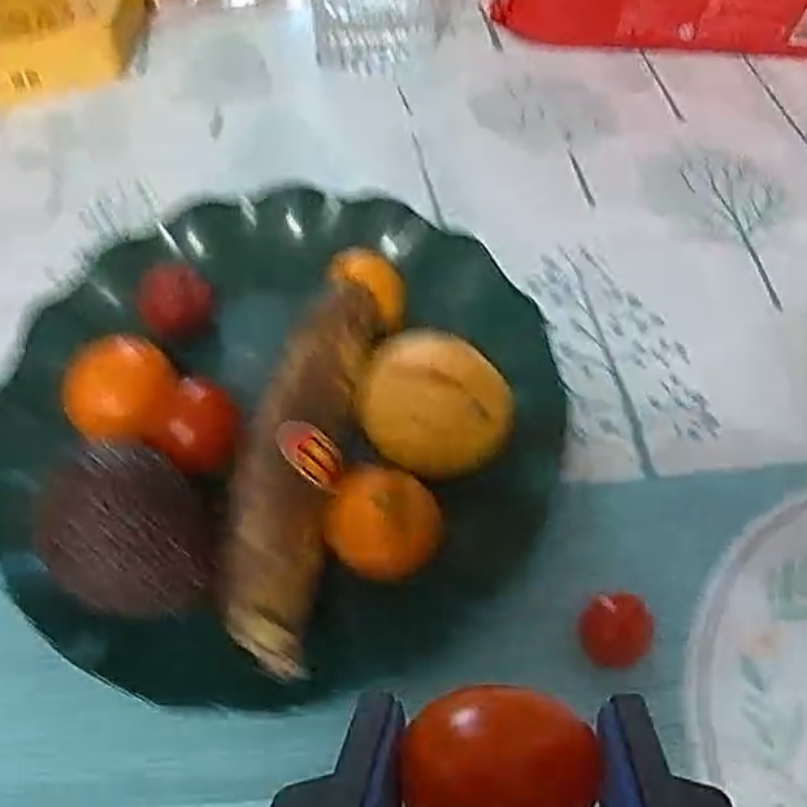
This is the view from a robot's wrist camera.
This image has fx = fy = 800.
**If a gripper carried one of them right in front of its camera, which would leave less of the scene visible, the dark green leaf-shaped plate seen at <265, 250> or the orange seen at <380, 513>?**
The dark green leaf-shaped plate.

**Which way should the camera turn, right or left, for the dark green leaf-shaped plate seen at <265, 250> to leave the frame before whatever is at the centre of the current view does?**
Right.

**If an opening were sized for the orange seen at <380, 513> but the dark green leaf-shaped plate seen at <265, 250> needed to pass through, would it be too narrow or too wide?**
Too narrow.

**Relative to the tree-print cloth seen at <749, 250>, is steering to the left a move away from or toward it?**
Away from.

